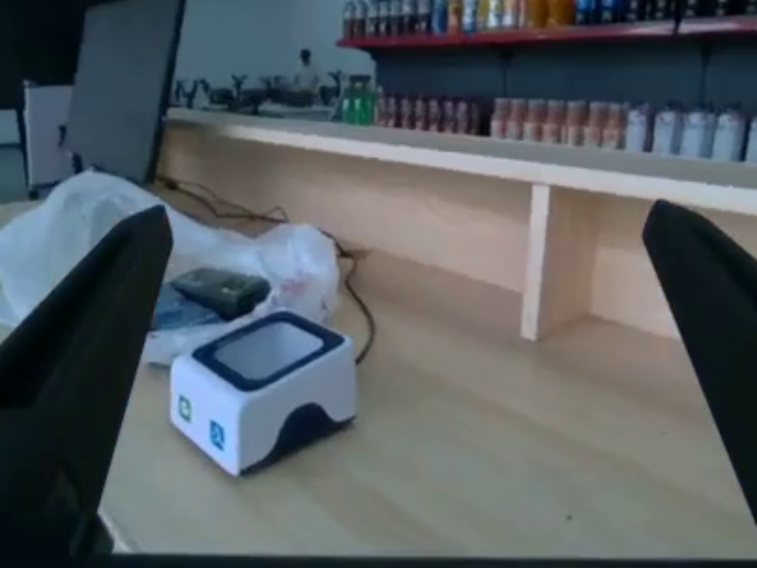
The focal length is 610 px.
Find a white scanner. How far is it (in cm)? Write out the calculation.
Pixel: (261, 390)
Endpoints: (178, 429), (352, 345)
Apparent size = √((352 − 178)² + (429 − 345)²) = 193 px
Actual size ≈ 14.1 cm
Distance = focal length × actual size / apparent size = 610 × 14.1 / 193 = 44.6 cm
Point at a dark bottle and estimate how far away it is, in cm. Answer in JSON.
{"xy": [216, 293], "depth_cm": 65.7}
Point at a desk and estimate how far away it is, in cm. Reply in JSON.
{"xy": [519, 456], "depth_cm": 43.5}
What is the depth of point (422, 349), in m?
0.600
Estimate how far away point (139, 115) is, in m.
1.000
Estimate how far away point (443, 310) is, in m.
0.692
